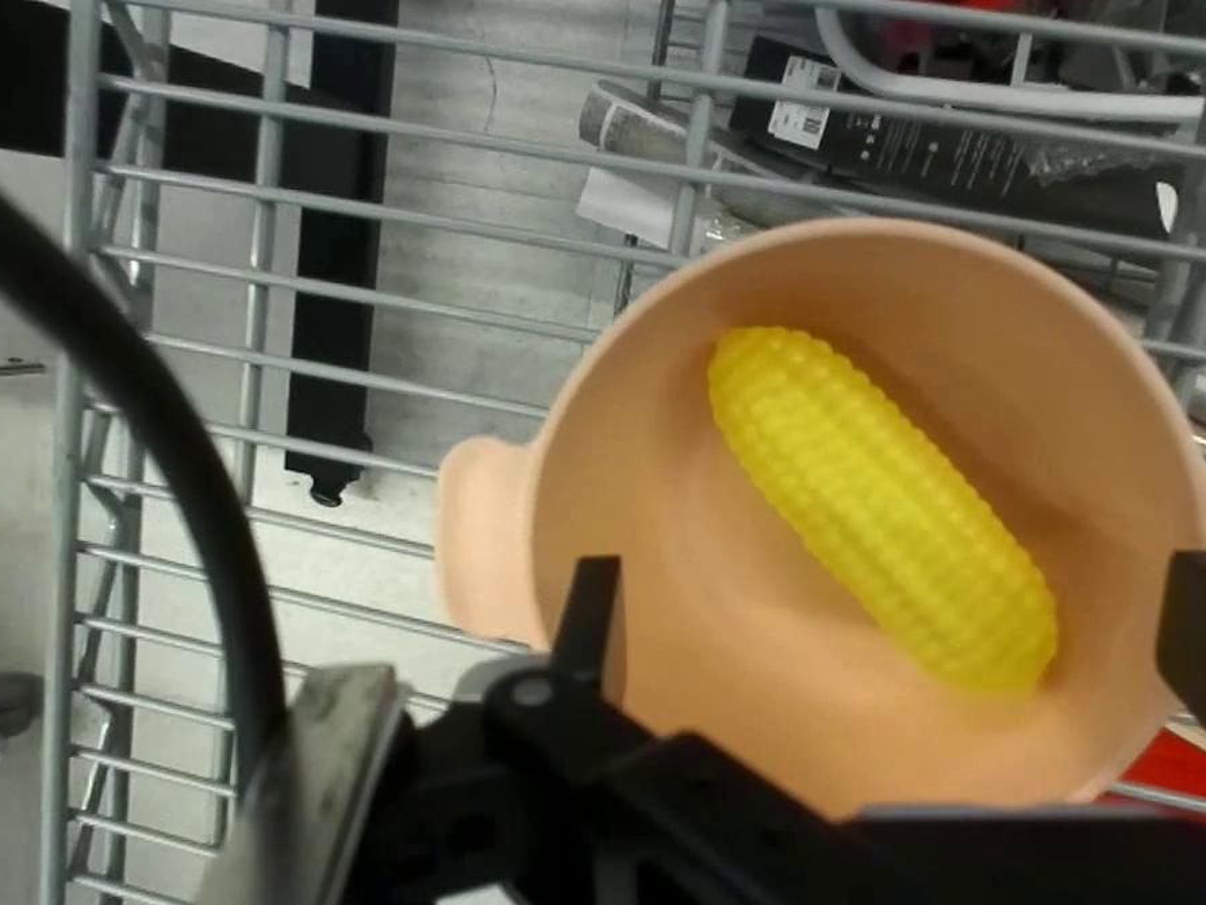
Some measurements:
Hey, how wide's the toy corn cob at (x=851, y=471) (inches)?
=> about 1.2in
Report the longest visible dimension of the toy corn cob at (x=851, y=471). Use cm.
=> about 9.1cm
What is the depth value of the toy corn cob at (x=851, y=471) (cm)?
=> about 18.7cm
